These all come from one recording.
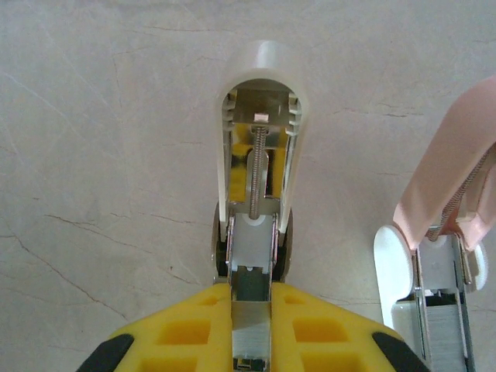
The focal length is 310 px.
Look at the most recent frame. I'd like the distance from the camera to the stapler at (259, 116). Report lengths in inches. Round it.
The depth is 3 in.
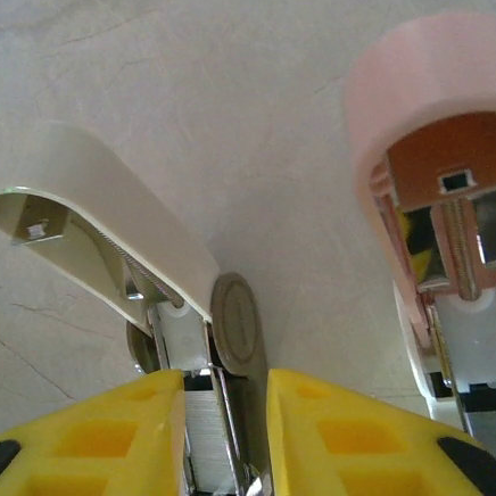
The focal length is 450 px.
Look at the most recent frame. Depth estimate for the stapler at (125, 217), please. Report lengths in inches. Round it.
I'd estimate 3 in.
